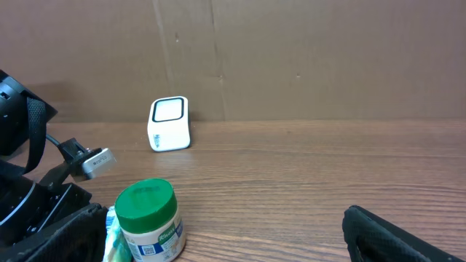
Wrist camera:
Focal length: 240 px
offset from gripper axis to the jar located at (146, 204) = left by 9 cm / down by 11 cm
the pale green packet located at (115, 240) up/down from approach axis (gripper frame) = down by 15 cm
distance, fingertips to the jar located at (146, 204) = 19 cm
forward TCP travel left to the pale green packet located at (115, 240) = 11 cm
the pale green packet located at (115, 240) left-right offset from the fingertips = left by 13 cm
